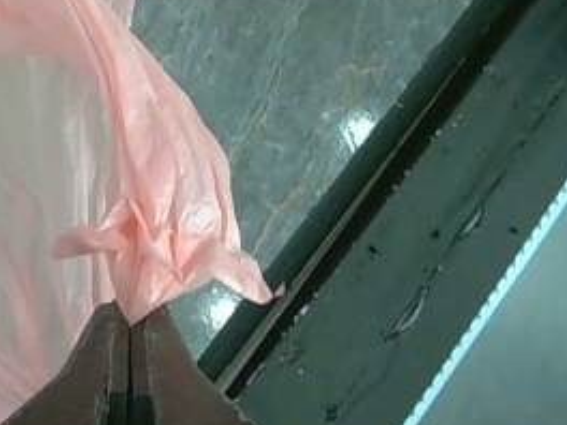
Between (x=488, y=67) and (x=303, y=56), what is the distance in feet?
0.477

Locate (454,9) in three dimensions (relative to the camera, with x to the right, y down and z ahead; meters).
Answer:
(0.095, -0.116, 0.504)

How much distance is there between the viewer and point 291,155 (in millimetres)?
441

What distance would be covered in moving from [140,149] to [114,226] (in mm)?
14

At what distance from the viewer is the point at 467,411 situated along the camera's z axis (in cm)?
56.4

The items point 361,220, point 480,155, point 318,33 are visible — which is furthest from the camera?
point 480,155

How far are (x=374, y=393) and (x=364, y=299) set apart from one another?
0.192ft

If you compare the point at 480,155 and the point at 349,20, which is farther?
the point at 480,155

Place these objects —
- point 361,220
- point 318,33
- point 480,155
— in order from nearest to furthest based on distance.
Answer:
point 318,33, point 361,220, point 480,155

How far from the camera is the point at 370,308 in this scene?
1.614 ft

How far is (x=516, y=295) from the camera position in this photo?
0.579 m

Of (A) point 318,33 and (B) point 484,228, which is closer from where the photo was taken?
(A) point 318,33

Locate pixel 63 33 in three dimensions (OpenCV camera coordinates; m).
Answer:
(-0.046, -0.038, 0.172)

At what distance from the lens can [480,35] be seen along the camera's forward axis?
0.544 metres

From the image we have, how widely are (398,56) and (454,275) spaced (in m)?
0.141

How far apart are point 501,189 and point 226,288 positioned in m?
0.211

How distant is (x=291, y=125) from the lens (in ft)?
1.437

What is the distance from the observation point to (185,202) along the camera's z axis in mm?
147

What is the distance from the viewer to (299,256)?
0.466 metres

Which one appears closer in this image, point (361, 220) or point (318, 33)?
point (318, 33)

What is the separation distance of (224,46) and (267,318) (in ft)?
0.486

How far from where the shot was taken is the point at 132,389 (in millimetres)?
104

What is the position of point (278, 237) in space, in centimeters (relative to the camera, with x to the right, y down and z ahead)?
(-0.4, 1.3, 44.3)
